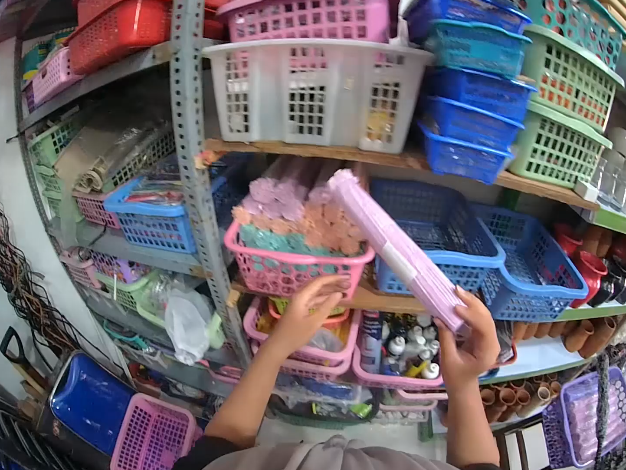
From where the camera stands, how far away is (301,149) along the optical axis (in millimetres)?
410

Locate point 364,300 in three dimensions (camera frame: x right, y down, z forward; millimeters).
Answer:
(118, 154, 604)

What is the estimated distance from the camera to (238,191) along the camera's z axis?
0.752m

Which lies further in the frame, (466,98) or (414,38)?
(414,38)

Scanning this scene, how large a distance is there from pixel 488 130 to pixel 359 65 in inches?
7.93

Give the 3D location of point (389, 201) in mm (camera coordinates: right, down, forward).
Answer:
(256, -113, 868)

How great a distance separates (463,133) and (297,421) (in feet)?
4.308

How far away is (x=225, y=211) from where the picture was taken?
27.74 inches

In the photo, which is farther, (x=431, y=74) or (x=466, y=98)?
(x=431, y=74)

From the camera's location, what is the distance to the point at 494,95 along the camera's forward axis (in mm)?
243

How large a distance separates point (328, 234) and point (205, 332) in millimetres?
402

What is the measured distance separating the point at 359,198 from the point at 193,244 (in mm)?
394

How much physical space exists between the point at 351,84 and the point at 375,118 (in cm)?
6.2

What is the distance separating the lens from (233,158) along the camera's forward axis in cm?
69.6

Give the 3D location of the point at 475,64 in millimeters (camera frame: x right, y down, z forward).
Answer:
(183, -199, 218)

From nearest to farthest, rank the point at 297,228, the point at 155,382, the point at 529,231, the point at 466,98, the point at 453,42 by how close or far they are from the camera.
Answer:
1. the point at 453,42
2. the point at 466,98
3. the point at 297,228
4. the point at 529,231
5. the point at 155,382

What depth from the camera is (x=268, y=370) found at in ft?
1.150

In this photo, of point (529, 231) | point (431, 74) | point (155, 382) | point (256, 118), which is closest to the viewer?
point (431, 74)

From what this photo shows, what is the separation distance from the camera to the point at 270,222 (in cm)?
59.2

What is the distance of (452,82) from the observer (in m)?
0.269

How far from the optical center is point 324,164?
68.6 centimetres

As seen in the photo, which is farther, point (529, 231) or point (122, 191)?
point (529, 231)

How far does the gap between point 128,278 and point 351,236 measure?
68.9 centimetres
